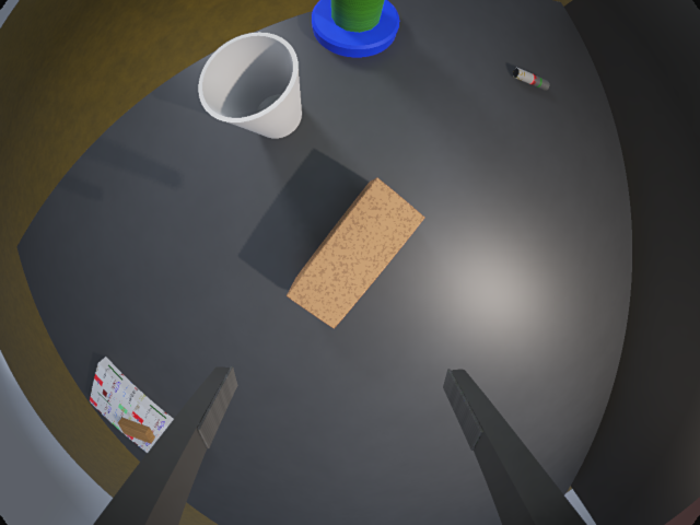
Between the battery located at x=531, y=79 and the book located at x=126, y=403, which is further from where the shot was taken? book
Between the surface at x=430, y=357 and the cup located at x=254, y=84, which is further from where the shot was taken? surface at x=430, y=357
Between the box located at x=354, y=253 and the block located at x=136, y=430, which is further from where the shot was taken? block
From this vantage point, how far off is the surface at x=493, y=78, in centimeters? 22.4
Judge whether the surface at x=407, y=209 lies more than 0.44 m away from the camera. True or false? false
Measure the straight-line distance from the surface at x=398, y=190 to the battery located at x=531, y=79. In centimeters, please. 22.4
